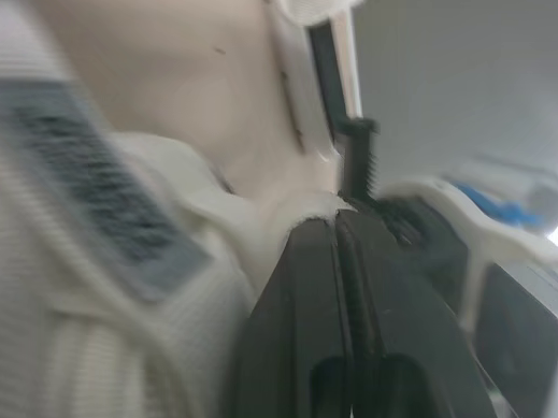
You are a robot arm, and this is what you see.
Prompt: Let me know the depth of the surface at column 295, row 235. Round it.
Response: Approximately 7 centimeters.

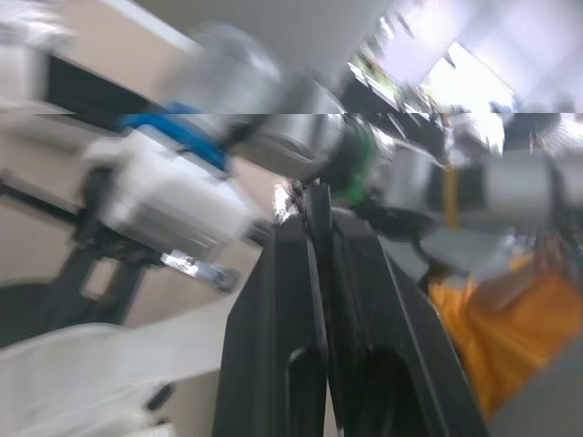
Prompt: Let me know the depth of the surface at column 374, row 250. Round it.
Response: Approximately 7 centimeters.

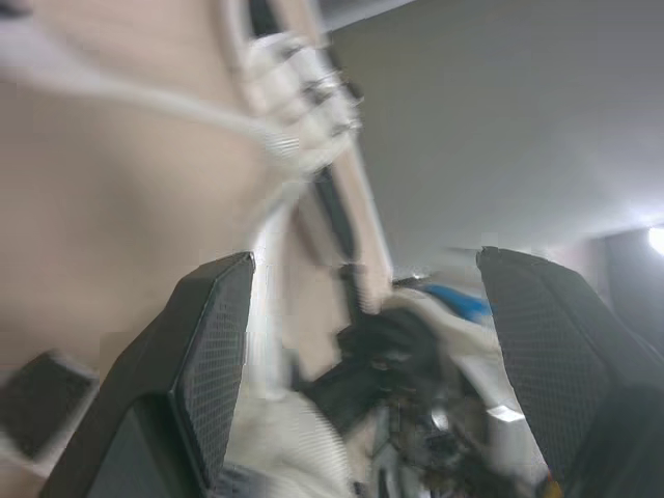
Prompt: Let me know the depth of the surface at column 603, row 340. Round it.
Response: Approximately 6 centimeters.

